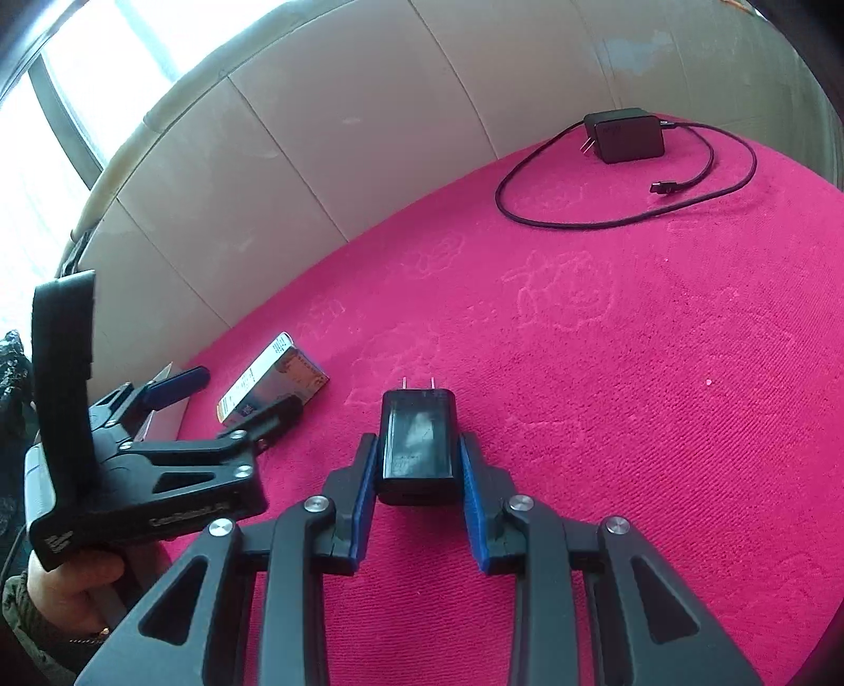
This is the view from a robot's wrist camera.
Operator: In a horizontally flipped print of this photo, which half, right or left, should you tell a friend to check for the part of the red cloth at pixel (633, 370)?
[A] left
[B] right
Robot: A
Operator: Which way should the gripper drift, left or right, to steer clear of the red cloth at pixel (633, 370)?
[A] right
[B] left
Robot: B
